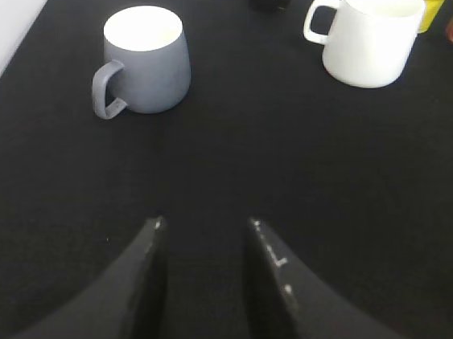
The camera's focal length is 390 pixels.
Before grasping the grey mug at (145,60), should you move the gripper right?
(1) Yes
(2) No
2
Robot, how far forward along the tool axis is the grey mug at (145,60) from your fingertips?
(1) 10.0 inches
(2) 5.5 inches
1
